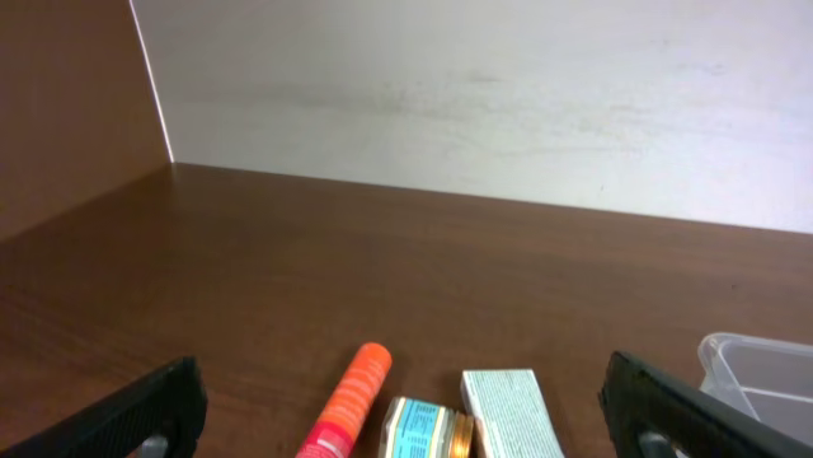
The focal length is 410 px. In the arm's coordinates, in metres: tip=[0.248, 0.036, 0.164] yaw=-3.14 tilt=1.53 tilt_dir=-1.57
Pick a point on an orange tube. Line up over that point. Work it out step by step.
Orange tube: pixel (334, 433)
Where the gripper would land: below the picture
Gap right in the picture ≈ -0.037 m
Gap up in the picture ≈ 0.090 m
Picture right, in the arm's axes = (cos(yaw), sin(yaw)) = (cos(-3.14), sin(-3.14)) = (-1.000, -0.002)
Picture up, in the arm's axes = (-sin(yaw), cos(yaw)) = (0.002, -1.000)
Move = gap right × picture right + gap up × picture up = -0.037 × (-1.000, -0.002) + 0.090 × (0.002, -1.000) = (0.037, -0.090) m
Target = tip + move = (0.248, 0.036) + (0.037, -0.090) = (0.285, -0.054) m
Length of the move = √(0.037² + (-0.090)²) = 0.097 m
Already lined up (within 0.02 m)? 0.097 ≥ 0.02, so no
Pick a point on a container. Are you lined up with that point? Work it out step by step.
Container: pixel (757, 368)
Where the gripper would land: below the picture
Gap right in the picture ≈ 0.243 m
Gap up in the picture ≈ 0.133 m
Picture right, in the arm's axes = (cos(yaw), sin(yaw)) = (cos(-3.14), sin(-3.14)) = (-1.000, -0.002)
Picture up, in the arm's axes = (-sin(yaw), cos(yaw)) = (0.002, -1.000)
Move = gap right × picture right + gap up × picture up = 0.243 × (-1.000, -0.002) + 0.133 × (0.002, -1.000) = (-0.243, -0.133) m
Target = tip + move = (0.248, 0.036) + (-0.243, -0.133) = (0.005, -0.097) m
Length of the move = √((-0.243)² + (-0.133)²) = 0.277 m
Lined up (within 0.02 m)? 0.277 ≥ 0.02, so no
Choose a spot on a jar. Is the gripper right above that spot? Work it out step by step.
Jar: pixel (427, 431)
Where the gripper would land: below the picture
Gap right in the picture ≈ 0.017 m
Gap up in the picture ≈ 0.087 m
Picture right, in the arm's axes = (cos(yaw), sin(yaw)) = (cos(-3.14), sin(-3.14)) = (-1.000, -0.002)
Picture up, in the arm's axes = (-sin(yaw), cos(yaw)) = (0.002, -1.000)
Move = gap right × picture right + gap up × picture up = 0.017 × (-1.000, -0.002) + 0.087 × (0.002, -1.000) = (-0.017, -0.087) m
Target = tip + move = (0.248, 0.036) + (-0.017, -0.087) = (0.231, -0.051) m
Length of the move = √((-0.017)² + (-0.087)²) = 0.089 m
Lined up (within 0.02 m)? 0.089 ≥ 0.02, so no
